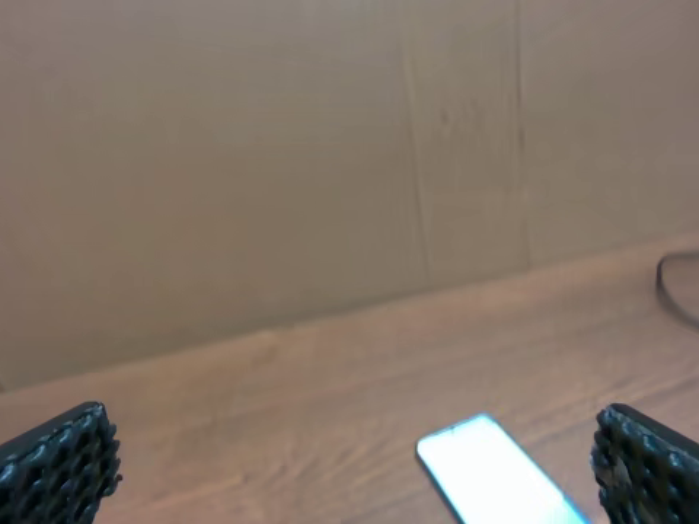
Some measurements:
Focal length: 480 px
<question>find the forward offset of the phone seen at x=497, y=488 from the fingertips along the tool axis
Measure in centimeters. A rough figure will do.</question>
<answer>17</answer>
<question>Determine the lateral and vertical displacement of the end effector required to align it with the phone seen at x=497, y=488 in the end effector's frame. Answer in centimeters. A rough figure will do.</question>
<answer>12 right / 24 down</answer>
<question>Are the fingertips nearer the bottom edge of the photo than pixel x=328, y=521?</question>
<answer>no</answer>
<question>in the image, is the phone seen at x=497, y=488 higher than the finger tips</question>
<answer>no</answer>
